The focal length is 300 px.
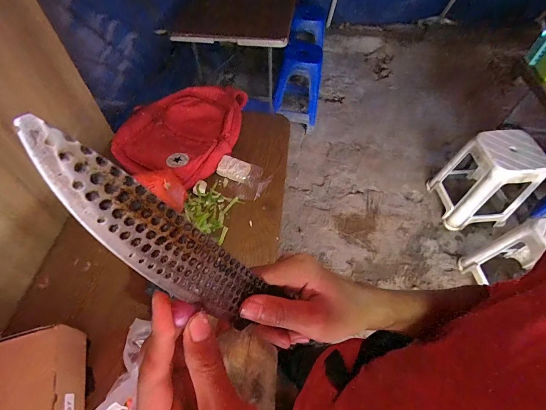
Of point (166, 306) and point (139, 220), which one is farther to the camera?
point (166, 306)

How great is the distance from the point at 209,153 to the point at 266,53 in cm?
102.2

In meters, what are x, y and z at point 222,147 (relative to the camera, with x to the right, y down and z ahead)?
(-0.167, -0.192, 0.997)

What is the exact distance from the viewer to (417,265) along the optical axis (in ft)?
5.38

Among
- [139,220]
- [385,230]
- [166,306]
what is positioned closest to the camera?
[139,220]

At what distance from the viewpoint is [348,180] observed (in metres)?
1.98

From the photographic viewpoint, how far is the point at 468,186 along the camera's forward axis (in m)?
1.92

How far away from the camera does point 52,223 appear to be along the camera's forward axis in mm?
952

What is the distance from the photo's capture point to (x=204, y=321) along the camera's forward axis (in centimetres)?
17.4

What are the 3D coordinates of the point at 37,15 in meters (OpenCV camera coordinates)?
(-0.645, -0.518, 0.821)

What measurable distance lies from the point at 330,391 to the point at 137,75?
4.916 feet

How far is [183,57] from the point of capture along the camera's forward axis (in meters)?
1.73

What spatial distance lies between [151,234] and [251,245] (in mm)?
693

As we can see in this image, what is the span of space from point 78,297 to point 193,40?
53.57 inches

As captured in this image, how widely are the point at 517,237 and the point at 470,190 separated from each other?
34.7 cm

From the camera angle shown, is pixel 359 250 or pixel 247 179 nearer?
pixel 247 179

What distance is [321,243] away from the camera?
168.4cm

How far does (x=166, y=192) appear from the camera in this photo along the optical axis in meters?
0.81

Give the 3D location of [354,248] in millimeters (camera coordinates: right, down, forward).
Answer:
(456, 243, 1679)

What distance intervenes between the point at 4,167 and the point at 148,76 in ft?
2.84

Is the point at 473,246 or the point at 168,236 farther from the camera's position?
the point at 473,246

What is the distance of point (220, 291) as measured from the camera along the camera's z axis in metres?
0.19

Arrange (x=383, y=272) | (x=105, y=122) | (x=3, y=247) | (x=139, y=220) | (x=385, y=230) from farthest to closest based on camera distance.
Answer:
(x=385, y=230) → (x=383, y=272) → (x=105, y=122) → (x=3, y=247) → (x=139, y=220)
